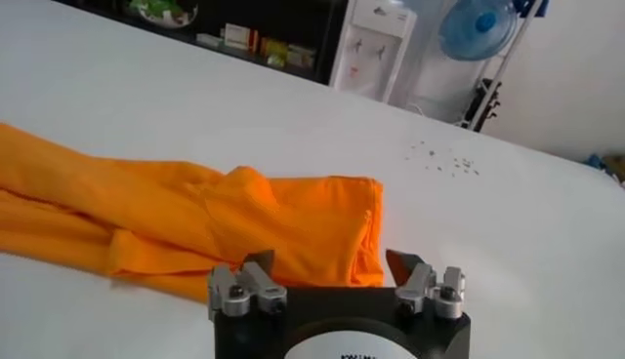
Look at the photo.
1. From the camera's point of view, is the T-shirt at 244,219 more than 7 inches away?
yes
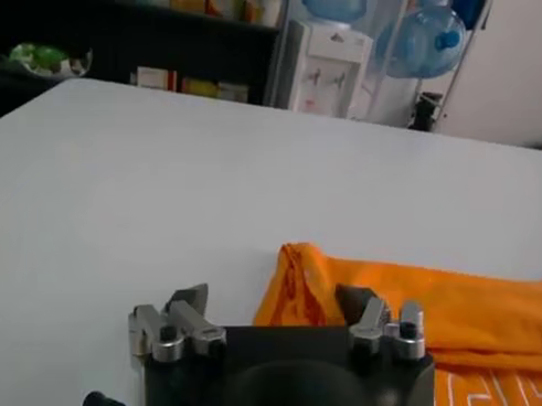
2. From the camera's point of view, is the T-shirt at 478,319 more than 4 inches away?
yes
